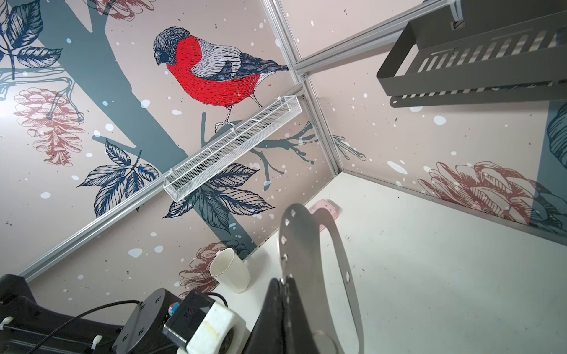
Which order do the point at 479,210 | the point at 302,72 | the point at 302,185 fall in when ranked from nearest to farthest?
the point at 479,210, the point at 302,72, the point at 302,185

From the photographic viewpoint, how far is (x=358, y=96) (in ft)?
1.935

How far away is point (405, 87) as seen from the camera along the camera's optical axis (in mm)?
298

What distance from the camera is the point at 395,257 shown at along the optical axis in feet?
1.552

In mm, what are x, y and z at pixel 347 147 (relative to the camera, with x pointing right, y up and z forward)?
(252, 98, 765)

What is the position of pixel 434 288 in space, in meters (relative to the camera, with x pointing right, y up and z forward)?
(0.302, -0.211, 0.394)

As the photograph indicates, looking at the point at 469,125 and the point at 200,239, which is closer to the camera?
the point at 469,125

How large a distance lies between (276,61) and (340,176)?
466 mm

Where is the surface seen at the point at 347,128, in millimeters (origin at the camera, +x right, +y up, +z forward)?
(233, 153, 711)

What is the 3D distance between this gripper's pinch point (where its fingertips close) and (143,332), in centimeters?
20.7

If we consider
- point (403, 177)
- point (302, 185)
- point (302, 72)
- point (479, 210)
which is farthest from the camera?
point (302, 185)

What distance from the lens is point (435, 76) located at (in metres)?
0.256

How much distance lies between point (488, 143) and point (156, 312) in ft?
2.027

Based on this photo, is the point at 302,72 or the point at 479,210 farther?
the point at 302,72

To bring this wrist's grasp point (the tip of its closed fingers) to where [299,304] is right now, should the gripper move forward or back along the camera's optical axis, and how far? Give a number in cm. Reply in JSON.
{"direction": "back", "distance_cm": 2.0}

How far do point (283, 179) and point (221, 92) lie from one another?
36.5 centimetres

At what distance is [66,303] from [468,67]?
988mm

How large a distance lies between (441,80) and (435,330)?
0.385 metres

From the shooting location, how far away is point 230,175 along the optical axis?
0.693 metres

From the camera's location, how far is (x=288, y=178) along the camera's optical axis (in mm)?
801

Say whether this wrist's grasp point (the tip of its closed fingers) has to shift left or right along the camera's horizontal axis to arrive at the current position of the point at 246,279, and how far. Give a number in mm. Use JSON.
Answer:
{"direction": "left", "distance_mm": 108}

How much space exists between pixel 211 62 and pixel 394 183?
68.0cm

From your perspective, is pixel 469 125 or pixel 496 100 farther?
pixel 469 125

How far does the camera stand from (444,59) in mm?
317

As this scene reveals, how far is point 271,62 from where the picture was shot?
0.669 m

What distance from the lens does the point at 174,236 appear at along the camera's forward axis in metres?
0.650

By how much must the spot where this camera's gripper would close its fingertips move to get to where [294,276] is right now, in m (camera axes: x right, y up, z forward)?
(0.006, -0.004, 0.020)
